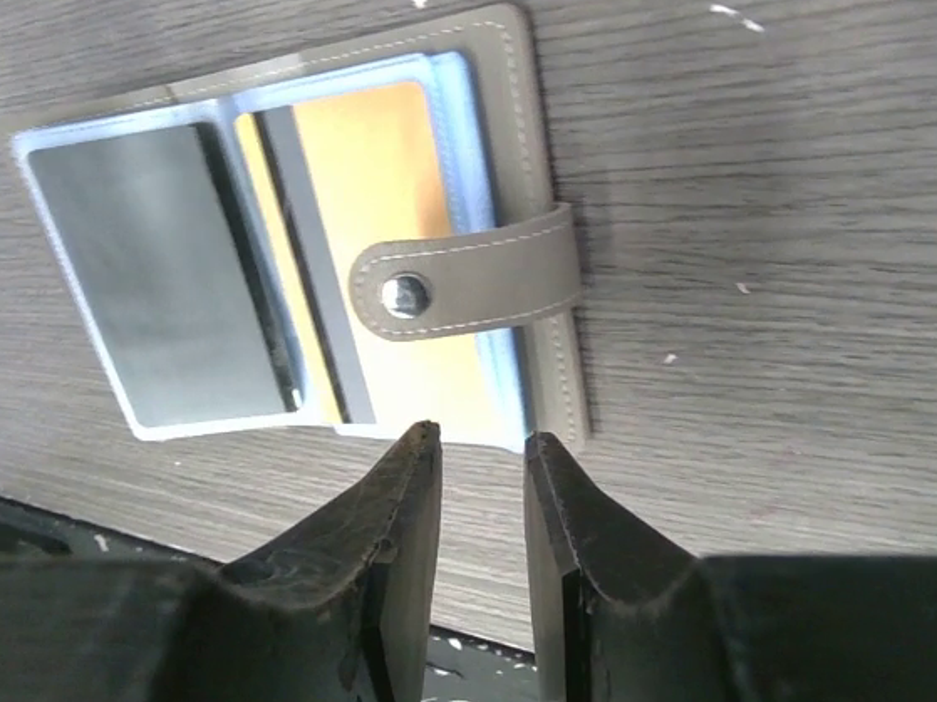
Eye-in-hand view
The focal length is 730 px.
How far away is the card holder seen at x=315, y=233 from the hand's fingertips, in cm? Round it. Digits only. 7
